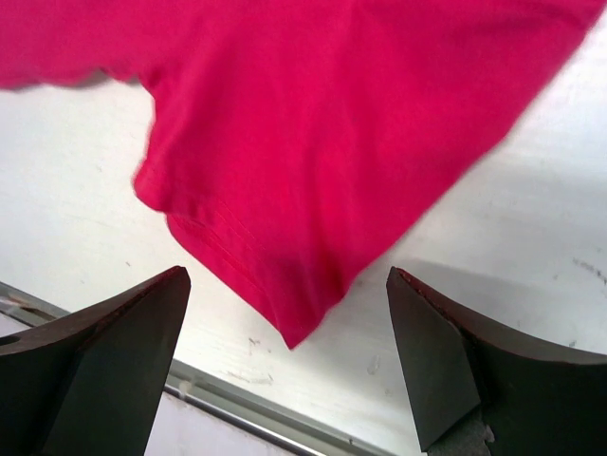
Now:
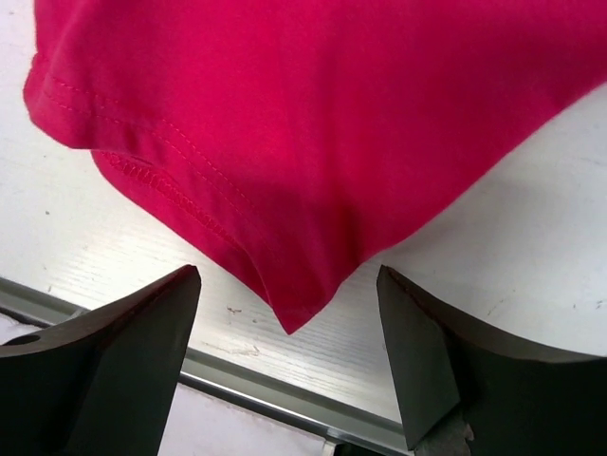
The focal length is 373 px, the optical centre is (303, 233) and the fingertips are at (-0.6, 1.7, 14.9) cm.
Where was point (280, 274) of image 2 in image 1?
[285, 303]
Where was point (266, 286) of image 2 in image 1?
[275, 313]
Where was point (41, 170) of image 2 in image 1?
[130, 232]
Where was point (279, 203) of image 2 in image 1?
[284, 252]
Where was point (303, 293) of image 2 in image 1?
[301, 316]
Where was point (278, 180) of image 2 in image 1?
[283, 236]
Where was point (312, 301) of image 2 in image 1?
[306, 321]
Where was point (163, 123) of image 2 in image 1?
[214, 198]
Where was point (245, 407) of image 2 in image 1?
[260, 436]
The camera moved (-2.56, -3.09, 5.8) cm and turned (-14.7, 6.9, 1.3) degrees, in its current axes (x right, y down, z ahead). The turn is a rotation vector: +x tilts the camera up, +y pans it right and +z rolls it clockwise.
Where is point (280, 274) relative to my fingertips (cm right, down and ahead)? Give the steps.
Match in image 1: (285, 303)
Lens distortion: small
Without the rotation = (285, 303) rotated by (14.7, -6.9, -1.3) degrees = (240, 208)
Shift in y = 208 - 274 = -66 px
Pixels from centre = 208 - 233 = -25 px
Depth = (focal length · move down - pixels from centre · move ahead) / shift = (373 · (-3.09) - (-25) · 5.8) / (-66) = (-1152.57 - (-145)) / (-66) = -1007.57 / (-66) = 15.3 cm
Right of the camera = (x - centre x) · depth / focal length = (280 - 303) · 15.3 / 373 = -0.9 cm
Down from the camera = (y - centre y) · depth / focal length = (274 - 233) · 15.3 / 373 = 1.7 cm
From the fingertips = (right, down, depth) - fingertips = (-0.9, 1.7, 15.3) - (-0.6, 1.7, 14.9) = (-0.3, 0.0, 0.4) cm
Between the fingers? yes
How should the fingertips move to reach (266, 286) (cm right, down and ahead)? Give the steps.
Match in image 1: (275, 313)
Lens distortion: small
Without the rotation = (275, 313) rotated by (14.7, -6.9, -1.3) degrees = (231, 218)
Shift in y = 218 - 286 = -68 px
Pixels from centre = 218 - 233 = -15 px
Depth = (focal length · move down - pixels from centre · move ahead) / shift = (373 · (-3.09) - (-15) · 5.8) / (-68) = (-1152.57 - (-87)) / (-68) = -1065.57 / (-68) = 15.7 cm
Right of the camera = (x - centre x) · depth / focal length = (266 - 303) · 15.7 / 373 = -1.6 cm
Down from the camera = (y - centre y) · depth / focal length = (286 - 233) · 15.7 / 373 = 2.2 cm
From the fingertips = (right, down, depth) - fingertips = (-1.6, 2.2, 15.7) - (-0.6, 1.7, 14.9) = (-1.0, 0.5, 0.8) cm
Between the fingers? yes
